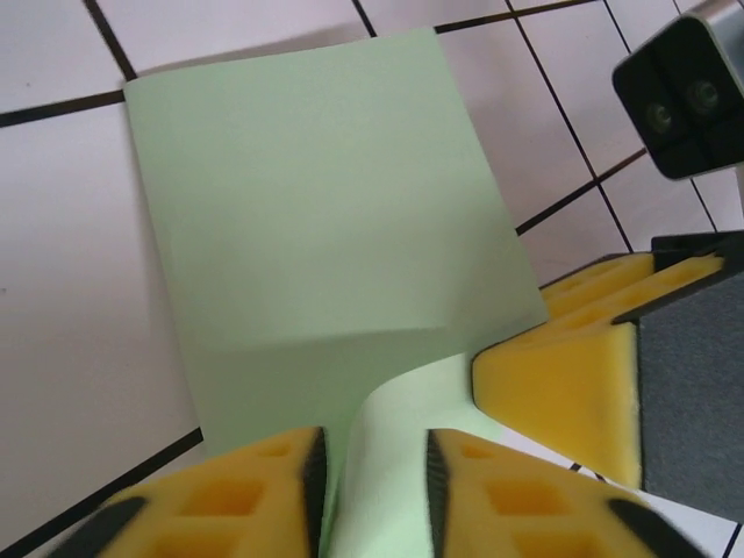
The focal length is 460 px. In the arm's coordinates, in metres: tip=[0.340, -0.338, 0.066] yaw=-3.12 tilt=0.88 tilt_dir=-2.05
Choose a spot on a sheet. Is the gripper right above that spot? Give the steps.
Sheet: pixel (315, 209)
Where the gripper would land: (284, 436)
Error right in the picture ≈ 0.006 m
Error up in the picture ≈ 0.074 m
Picture right, in the arm's axes = (cos(yaw), sin(yaw)) = (cos(-3.12), sin(-3.12)) = (-1.000, -0.022)
Picture up, in the arm's axes = (-sin(yaw), cos(yaw)) = (0.022, -1.000)
Move = error right × picture right + error up × picture up = 0.006 × (-1.000, -0.022) + 0.074 × (0.022, -1.000) = (-0.004, -0.074) m
New position = tip + move = (0.340, -0.338) + (-0.004, -0.074) = (0.336, -0.412) m
Distance to move = √((-0.004)² + (-0.074)²) = 0.074 m
Lined up (within 0.02 m)? 0.074 ≥ 0.02, so no
